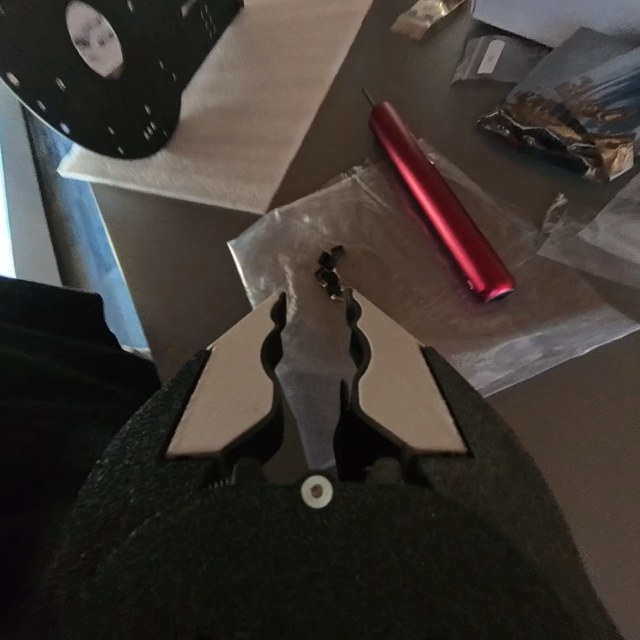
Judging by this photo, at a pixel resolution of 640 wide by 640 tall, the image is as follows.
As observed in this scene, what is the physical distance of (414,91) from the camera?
213 mm

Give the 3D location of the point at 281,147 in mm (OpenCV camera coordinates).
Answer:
(-34, -150, 234)

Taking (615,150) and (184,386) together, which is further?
(615,150)

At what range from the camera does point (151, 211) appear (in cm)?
26.0

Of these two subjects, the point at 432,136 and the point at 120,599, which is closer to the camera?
the point at 120,599

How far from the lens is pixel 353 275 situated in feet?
0.590

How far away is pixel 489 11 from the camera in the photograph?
8.01 inches

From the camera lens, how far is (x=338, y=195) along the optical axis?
20.2 cm

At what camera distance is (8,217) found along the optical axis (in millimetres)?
1936

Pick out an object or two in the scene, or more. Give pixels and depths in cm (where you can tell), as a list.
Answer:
- foam sheet (259, 121): 25.2 cm
- clear plastic bag (398, 259)
- red screwdriver (440, 197): 16.2 cm
- crumpled foil bag (561, 138): 15.3 cm

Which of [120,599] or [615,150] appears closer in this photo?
[120,599]

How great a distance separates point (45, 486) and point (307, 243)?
0.226 meters

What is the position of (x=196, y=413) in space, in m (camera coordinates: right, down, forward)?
(-0.033, 0.025, 0.071)

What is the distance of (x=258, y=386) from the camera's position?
0.258ft

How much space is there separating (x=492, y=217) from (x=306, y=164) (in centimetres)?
14.5

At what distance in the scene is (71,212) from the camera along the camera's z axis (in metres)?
2.297

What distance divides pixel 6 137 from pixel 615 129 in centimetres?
429.5

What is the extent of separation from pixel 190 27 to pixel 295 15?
0.111m
